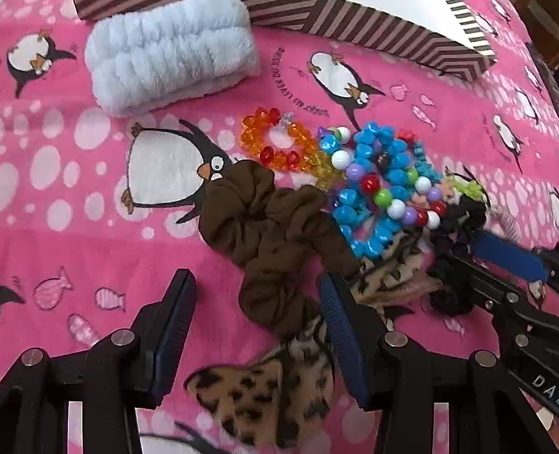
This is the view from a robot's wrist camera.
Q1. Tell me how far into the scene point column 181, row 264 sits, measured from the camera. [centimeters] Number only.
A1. 12.9

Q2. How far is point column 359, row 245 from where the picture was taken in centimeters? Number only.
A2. 14.3

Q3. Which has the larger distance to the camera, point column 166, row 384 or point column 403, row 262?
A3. point column 403, row 262

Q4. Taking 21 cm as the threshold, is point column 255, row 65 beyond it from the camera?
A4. No

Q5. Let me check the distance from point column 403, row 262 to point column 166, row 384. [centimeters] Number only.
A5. 12.3

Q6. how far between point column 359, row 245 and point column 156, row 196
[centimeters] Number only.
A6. 9.4

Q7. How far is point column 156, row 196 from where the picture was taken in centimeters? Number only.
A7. 13.2

